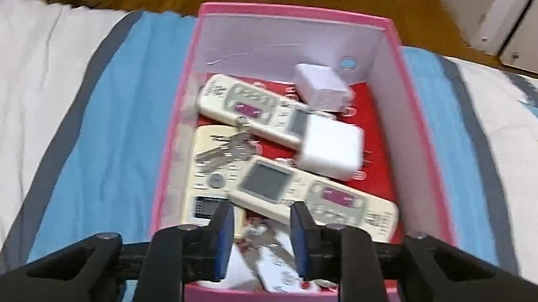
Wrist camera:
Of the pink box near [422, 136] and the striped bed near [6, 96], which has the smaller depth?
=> The pink box.
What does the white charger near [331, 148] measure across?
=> 59 millimetres.
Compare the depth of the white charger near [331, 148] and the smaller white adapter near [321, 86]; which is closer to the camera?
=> The white charger.
